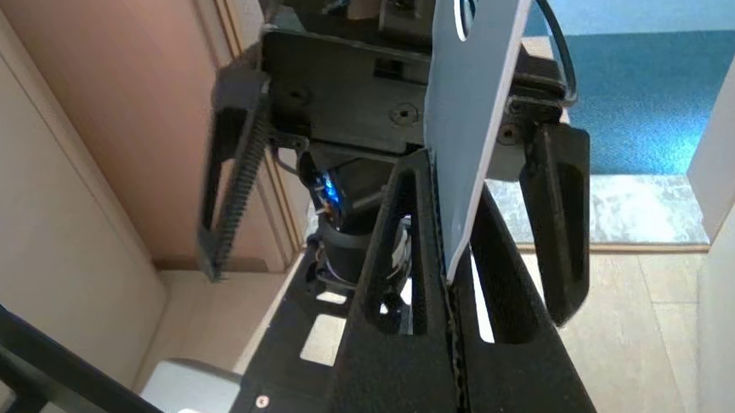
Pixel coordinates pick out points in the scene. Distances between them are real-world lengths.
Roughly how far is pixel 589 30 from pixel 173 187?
1544mm

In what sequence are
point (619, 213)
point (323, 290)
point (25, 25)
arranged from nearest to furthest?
1. point (323, 290)
2. point (25, 25)
3. point (619, 213)

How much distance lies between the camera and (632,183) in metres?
1.34

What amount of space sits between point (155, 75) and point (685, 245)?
44.84 inches

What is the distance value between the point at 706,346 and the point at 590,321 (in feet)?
0.69

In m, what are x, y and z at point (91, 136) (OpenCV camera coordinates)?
(-0.505, -0.128, 1.004)

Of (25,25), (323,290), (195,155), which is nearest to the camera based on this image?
(323,290)

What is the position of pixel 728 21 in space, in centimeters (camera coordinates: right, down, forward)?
(123.1, -63.0, 180.8)

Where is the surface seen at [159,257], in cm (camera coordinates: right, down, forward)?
(-46.8, 11.6, 123.7)

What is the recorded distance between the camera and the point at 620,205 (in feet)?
4.27

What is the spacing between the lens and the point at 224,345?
1.15 metres

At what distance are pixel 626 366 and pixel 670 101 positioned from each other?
899 millimetres

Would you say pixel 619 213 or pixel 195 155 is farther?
pixel 619 213

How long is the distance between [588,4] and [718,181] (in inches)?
45.62

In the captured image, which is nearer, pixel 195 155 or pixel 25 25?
pixel 25 25

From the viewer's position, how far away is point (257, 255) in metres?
1.25

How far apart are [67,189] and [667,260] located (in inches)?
47.86

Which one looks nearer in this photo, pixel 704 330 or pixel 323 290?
pixel 323 290

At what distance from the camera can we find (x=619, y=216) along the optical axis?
1.28 metres

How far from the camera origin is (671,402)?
3.217ft

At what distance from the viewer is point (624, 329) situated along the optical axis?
109.3cm

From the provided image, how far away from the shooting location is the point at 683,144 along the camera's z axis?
4.698ft

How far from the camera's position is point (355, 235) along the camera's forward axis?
514mm
